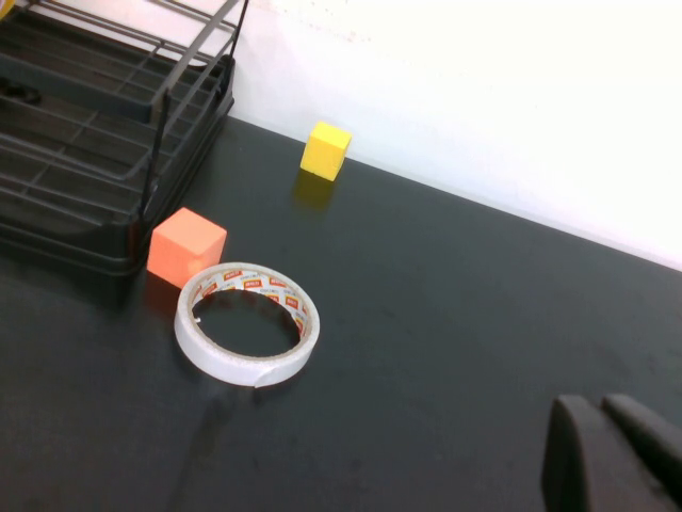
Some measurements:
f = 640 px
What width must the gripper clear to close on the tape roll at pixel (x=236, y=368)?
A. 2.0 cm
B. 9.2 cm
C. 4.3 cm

B. 9.2 cm

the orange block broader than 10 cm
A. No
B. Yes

A. No

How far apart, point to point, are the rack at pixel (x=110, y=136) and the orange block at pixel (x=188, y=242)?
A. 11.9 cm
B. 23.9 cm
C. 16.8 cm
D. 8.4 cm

C. 16.8 cm

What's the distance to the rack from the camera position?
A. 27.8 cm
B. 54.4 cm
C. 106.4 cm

B. 54.4 cm

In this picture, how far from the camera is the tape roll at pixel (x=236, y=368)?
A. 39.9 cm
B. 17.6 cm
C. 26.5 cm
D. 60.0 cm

A. 39.9 cm

